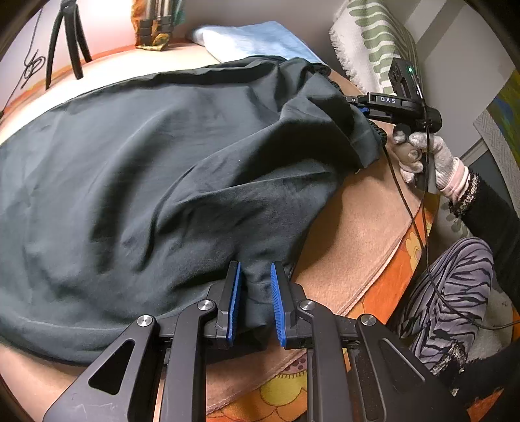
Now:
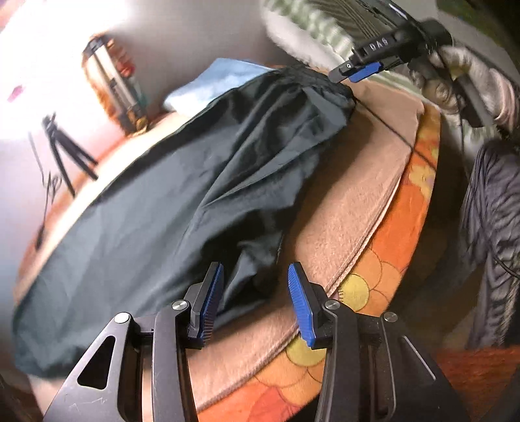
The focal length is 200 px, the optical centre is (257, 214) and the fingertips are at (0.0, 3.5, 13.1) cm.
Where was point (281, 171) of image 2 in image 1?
[306, 180]
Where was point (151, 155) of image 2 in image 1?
[152, 81]
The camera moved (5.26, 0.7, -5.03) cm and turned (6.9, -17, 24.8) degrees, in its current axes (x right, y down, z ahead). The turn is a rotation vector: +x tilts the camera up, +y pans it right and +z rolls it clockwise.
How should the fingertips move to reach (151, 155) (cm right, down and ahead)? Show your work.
In image 1: (152, 81)
Lens distortion: too large to triangulate
Depth ≈ 26.5 cm
Right of the camera ≈ -16.2 cm
Down from the camera ≈ -9.1 cm
Offset = (right, down, depth) - fingertips = (-16.2, -9.1, 26.5) - (0.0, 3.5, 13.1) = (-16.2, -12.6, 13.4) cm
If I closed now, would that point be between the fingertips? no
